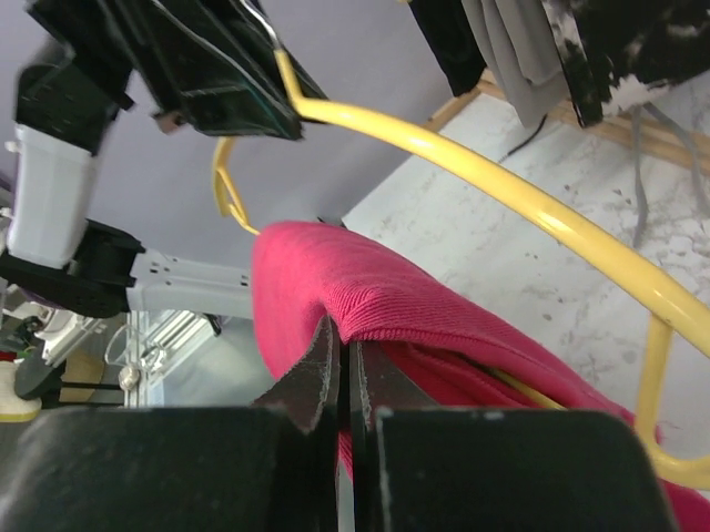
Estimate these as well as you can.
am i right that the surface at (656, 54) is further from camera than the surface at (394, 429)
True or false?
true
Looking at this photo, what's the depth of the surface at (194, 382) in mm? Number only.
845
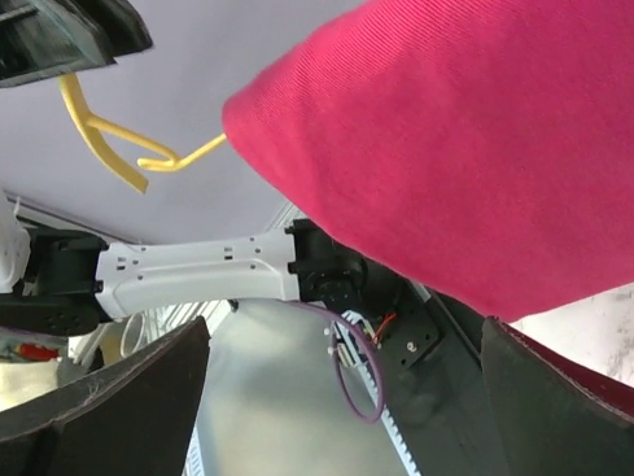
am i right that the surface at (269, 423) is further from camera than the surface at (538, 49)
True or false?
true
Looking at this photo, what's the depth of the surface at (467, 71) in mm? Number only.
198
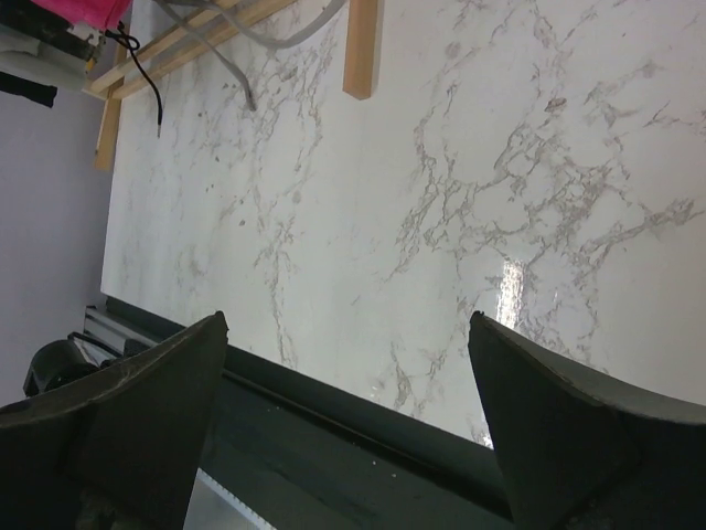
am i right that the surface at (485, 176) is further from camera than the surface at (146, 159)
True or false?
false
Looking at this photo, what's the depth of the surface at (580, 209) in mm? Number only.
261
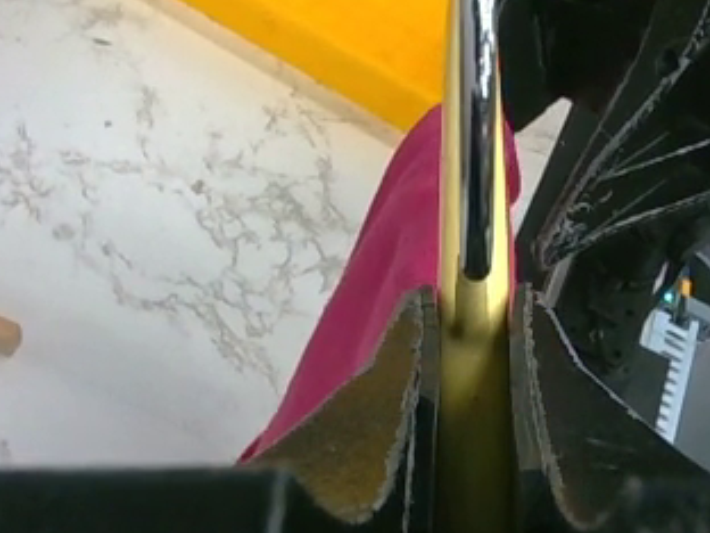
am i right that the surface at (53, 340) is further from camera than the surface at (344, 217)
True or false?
false
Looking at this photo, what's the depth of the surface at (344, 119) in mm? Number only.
735
